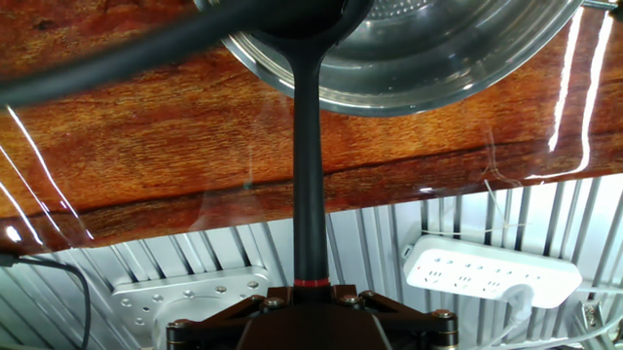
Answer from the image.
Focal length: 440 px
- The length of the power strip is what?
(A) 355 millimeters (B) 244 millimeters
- B
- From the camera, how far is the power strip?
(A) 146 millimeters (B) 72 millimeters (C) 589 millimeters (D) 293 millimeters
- C
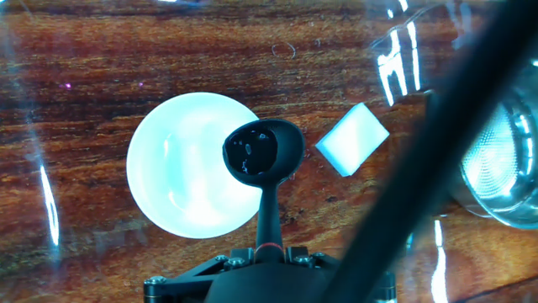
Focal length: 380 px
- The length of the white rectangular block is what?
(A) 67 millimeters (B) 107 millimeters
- B
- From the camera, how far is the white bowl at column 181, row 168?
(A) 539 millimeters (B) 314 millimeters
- A
